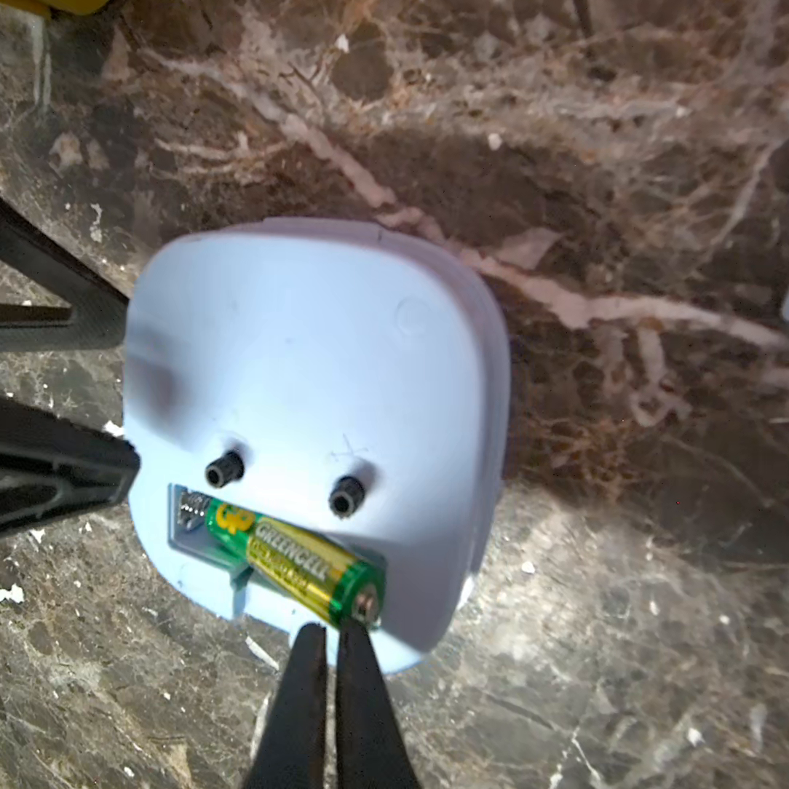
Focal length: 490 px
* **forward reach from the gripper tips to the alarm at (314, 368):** 0.015 meters
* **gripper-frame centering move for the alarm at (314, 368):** left: 0.003 meters and up: 0.048 meters
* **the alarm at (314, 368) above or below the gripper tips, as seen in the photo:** above
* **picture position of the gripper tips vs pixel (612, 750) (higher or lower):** higher
